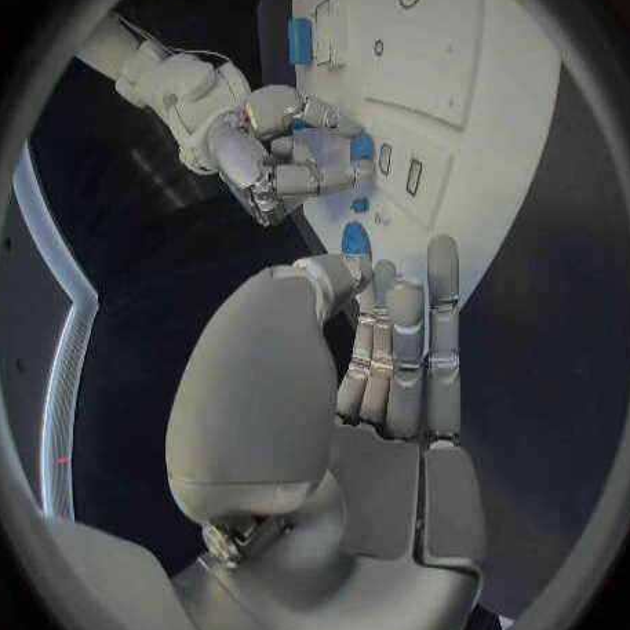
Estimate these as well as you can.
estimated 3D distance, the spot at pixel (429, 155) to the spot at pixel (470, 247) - 6.3 cm
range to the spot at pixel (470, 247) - 10.2 cm
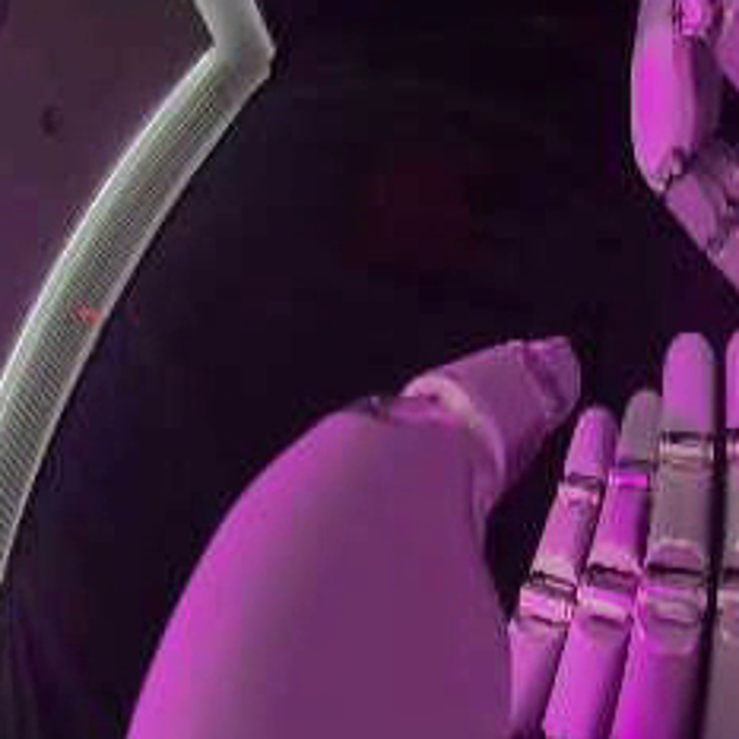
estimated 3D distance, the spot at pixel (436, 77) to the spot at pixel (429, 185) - 38.6 cm
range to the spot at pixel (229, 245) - 121.5 cm
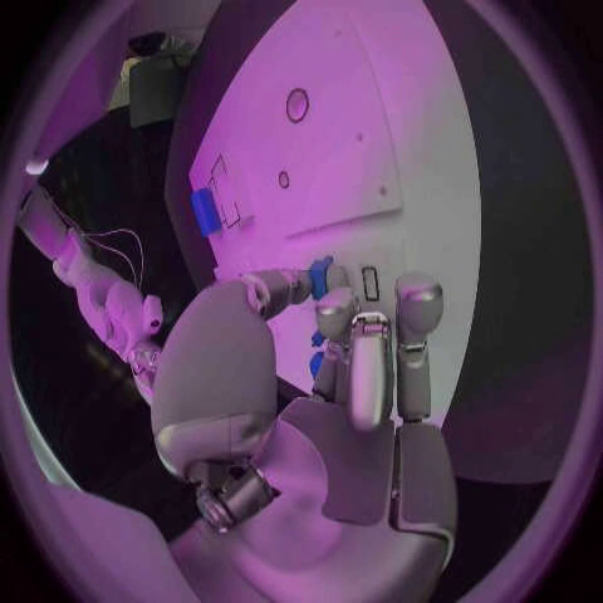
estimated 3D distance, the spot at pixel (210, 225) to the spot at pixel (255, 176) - 12.2 cm
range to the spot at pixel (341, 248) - 13.0 cm
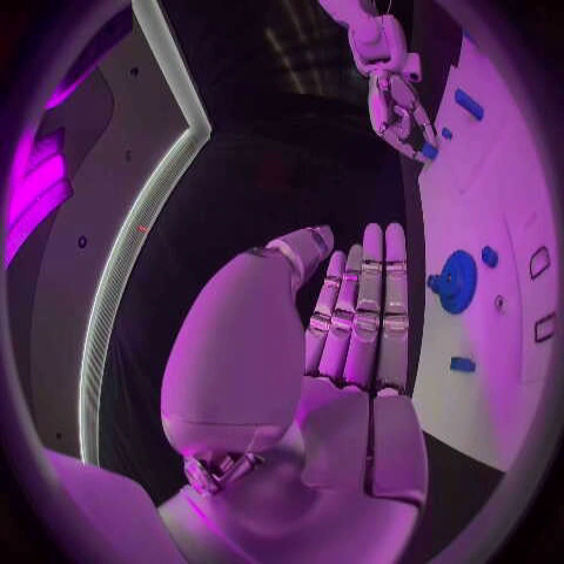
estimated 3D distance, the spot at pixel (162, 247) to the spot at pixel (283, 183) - 95.2 cm
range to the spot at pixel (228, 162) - 105.7 cm
